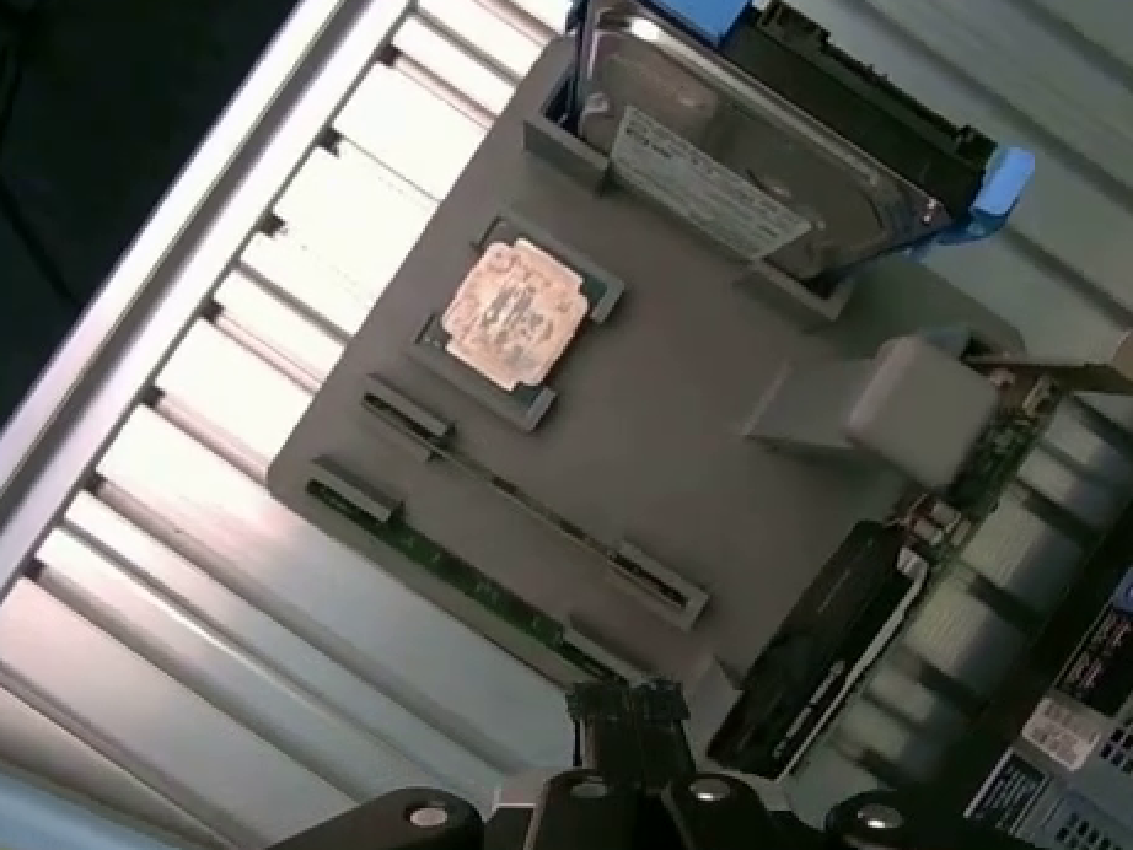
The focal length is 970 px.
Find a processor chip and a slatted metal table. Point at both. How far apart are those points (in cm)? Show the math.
Processor chip: at (514, 310), depth ≈ 35.1 cm
Slatted metal table: at (261, 504), depth ≈ 37.1 cm
Offset across the image ≈ 12.2 cm
Depth offset = 37.1 - 35.1 = 2.0 cm
Total distance = sqrt(offset across the image^2 + depth offset^2) = sqrt(12.2^2 + 2.0^2) = 12.4 cm
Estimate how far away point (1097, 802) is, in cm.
30.3
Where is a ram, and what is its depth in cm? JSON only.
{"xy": [527, 504], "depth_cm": 35.3}
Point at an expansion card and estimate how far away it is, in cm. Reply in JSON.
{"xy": [824, 635], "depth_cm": 30.1}
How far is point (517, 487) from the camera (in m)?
0.360
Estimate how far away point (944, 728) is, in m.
0.374
